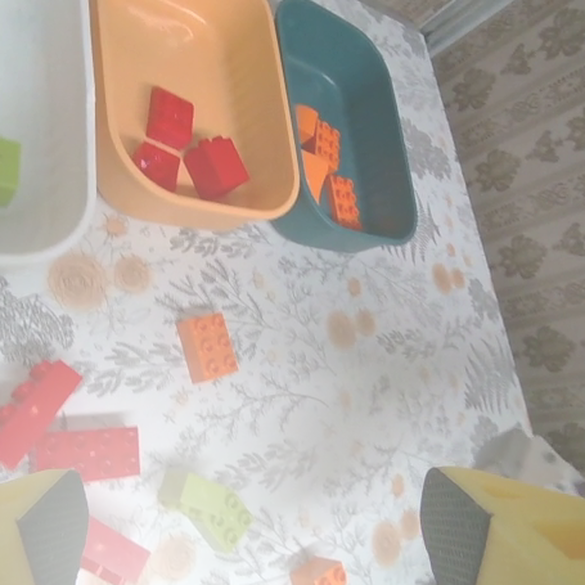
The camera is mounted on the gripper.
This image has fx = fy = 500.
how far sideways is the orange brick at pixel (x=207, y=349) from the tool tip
Left by 3 cm

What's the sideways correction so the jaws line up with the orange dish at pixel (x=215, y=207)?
Left by 2 cm

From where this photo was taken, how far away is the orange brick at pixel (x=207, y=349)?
37 cm

